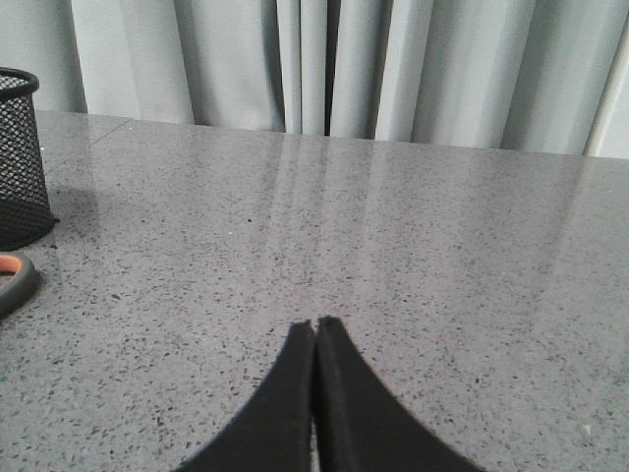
Query: Quick sanity check: is the scissors seen at (16, 290) closer than 3 inches to the end effector tips?
Result: no
